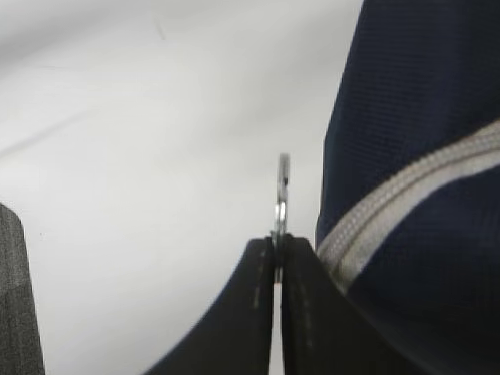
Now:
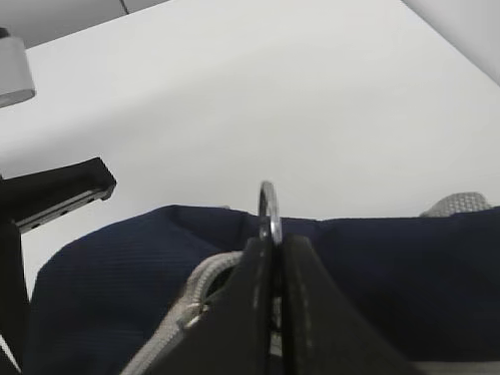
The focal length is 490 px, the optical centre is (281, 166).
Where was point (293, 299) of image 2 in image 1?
on the gripper
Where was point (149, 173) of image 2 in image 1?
[236, 19]
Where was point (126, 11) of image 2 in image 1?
out of view
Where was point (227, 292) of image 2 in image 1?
on the gripper
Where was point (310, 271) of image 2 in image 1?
on the gripper
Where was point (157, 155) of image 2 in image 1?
[239, 1]
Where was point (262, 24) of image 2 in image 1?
out of view
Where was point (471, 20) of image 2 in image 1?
out of view
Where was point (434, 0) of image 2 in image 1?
out of view
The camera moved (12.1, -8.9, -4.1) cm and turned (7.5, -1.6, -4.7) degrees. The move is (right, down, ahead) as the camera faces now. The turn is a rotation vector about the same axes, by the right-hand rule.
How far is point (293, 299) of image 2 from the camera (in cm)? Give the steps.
Same point in image 1: it moves with the camera, so can't triangulate
Depth by eye ≈ 8.9 cm
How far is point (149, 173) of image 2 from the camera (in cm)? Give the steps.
Same point in image 1: (236, 19)
Lens distortion: small
Without the rotation = (236, 19) rotated by (-7.5, 1.6, 4.7) degrees = (260, 84)
Disparity in x = 260 − 149 = 111 px
Pixels from centre = 260 − 281 = -21 px
Depth = (focal length × move right − pixels from centre × move ahead) ÷ disparity = (490 × 12.1 − (-21) × (-4.1)) ÷ 111 = (5929 − 86.1) ÷ 111 = 5842.9 ÷ 111 = 52.6 cm
